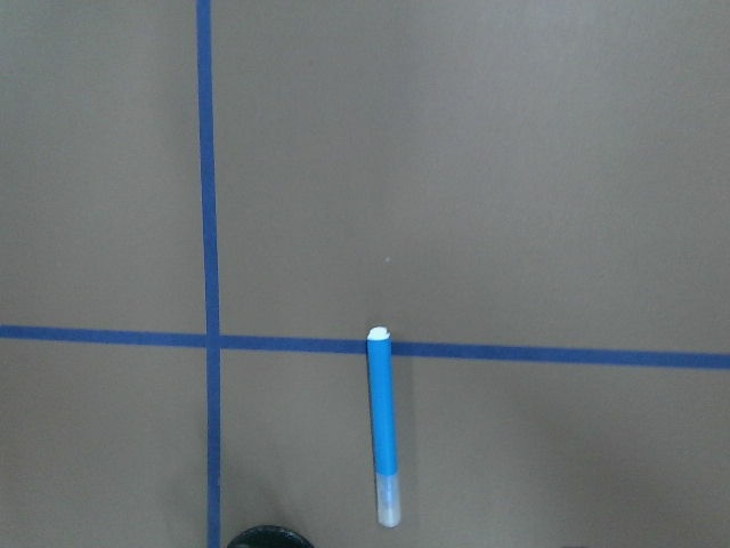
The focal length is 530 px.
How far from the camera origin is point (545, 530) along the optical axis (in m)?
0.357

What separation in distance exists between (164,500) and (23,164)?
269mm

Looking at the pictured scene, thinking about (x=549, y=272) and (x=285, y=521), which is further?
(x=285, y=521)

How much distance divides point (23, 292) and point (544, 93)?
0.397 m

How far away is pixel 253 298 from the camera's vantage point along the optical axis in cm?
37.1

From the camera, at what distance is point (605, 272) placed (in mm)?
339

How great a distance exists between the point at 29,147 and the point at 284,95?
0.640 ft

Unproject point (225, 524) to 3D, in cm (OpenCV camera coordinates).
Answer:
(-10.3, 18.6, 38.7)

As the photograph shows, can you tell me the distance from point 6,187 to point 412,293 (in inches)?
12.17

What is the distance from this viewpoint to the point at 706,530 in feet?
1.126

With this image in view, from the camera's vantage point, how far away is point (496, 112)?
0.339 m

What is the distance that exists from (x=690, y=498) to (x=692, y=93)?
259mm

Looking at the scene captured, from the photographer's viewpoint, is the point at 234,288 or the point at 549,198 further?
the point at 234,288

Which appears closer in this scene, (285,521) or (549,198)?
(549,198)

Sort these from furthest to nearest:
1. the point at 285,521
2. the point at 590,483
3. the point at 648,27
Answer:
1. the point at 285,521
2. the point at 590,483
3. the point at 648,27

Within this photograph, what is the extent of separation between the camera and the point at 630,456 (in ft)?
1.135

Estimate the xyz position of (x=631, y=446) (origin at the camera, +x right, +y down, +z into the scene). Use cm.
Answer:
(17.5, 11.5, 34.5)

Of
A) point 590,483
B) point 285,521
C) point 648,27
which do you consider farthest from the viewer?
point 285,521

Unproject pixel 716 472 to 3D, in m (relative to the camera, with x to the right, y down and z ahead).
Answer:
(0.228, 0.130, 0.340)

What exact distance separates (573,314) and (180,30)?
1.071 ft

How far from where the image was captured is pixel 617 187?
0.334 meters

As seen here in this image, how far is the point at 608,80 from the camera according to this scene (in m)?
0.329

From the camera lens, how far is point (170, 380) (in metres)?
0.384
